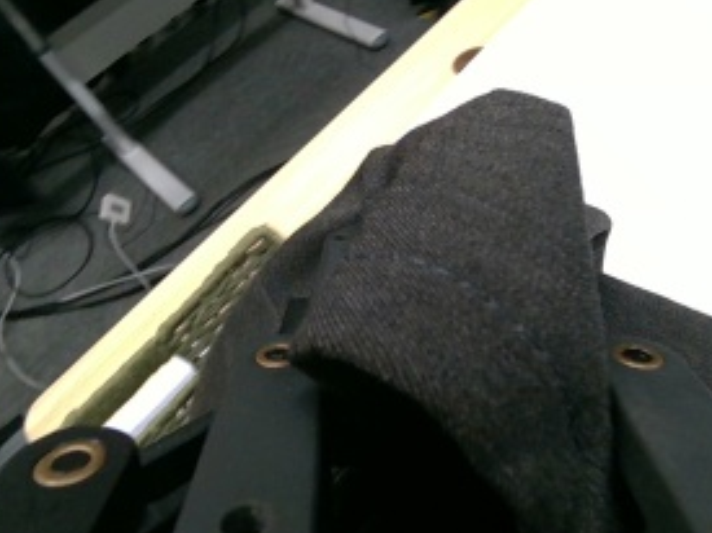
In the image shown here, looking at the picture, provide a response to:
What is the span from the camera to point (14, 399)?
1.360 metres

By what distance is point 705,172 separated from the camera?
410mm

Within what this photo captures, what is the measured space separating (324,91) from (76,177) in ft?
2.668

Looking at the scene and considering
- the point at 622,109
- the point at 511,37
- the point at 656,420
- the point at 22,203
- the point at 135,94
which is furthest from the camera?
the point at 135,94

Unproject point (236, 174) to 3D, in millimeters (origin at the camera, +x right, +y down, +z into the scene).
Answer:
(-323, -252, 1557)

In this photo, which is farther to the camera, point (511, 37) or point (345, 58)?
point (345, 58)

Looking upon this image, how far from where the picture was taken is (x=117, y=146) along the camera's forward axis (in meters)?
1.688

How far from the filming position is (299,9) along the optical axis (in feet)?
6.123

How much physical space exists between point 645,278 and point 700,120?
15.9 centimetres

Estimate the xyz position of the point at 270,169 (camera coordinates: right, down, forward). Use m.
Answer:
(-0.227, -0.262, 1.525)

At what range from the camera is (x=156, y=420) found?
0.351 metres

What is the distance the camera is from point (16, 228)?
170.5 centimetres

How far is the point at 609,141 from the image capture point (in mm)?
452

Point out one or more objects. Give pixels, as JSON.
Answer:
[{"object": "folded cloth", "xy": [469, 272]}]

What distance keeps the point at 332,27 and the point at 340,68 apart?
0.594 feet

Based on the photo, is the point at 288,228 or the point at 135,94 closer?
the point at 288,228

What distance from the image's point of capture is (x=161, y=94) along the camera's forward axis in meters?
1.885

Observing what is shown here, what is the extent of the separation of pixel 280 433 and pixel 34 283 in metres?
1.723
